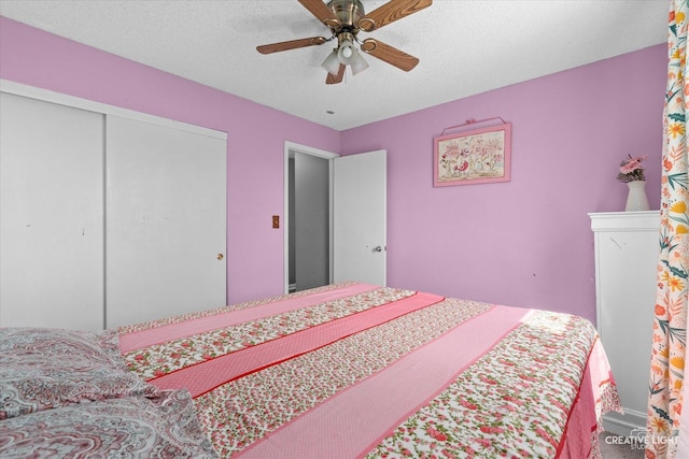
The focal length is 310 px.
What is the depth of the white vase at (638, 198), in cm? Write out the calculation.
Edges: (637, 180), (637, 211)
Actual size ≈ 19.9 cm
Apparent size = 211 - 180 = 31 px
Distance = focal length · actual size / apparent size = 310 · 19.9 / 31 = 199.0 cm
